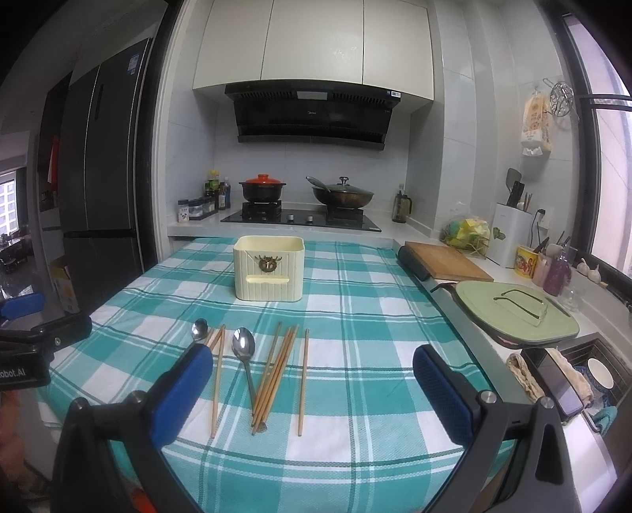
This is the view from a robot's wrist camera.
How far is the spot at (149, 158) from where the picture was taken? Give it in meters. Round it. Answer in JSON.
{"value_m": 0.78}
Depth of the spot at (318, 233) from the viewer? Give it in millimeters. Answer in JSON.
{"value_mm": 979}
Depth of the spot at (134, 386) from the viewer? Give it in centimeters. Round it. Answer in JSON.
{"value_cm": 27}
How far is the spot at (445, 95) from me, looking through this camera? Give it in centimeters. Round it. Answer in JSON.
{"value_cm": 77}
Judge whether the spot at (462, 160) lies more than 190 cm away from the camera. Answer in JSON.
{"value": false}
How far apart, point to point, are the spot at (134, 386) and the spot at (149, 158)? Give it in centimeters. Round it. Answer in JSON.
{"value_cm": 93}
